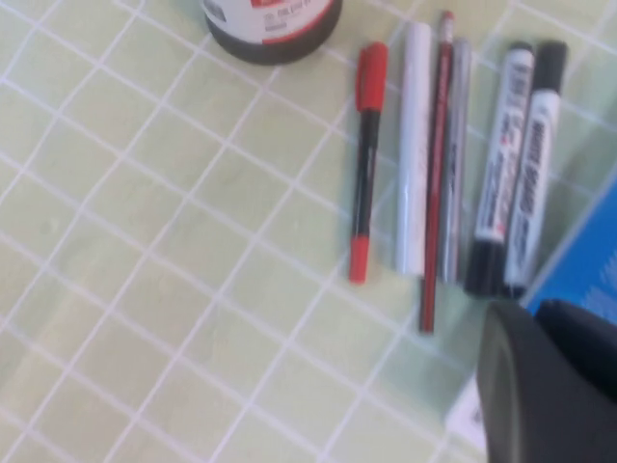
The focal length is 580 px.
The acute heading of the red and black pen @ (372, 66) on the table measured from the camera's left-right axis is 84°.
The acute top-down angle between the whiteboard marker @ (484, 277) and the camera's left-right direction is 79°.
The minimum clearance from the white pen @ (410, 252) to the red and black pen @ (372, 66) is 10 mm.
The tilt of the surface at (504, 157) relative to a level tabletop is 35°.
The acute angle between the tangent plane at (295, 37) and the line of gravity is 1°.
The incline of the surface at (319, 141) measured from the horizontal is 0°.
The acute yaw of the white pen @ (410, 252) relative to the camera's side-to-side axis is 86°.
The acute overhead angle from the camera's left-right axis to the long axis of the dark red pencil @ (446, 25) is 85°.
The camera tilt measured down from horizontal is 79°.
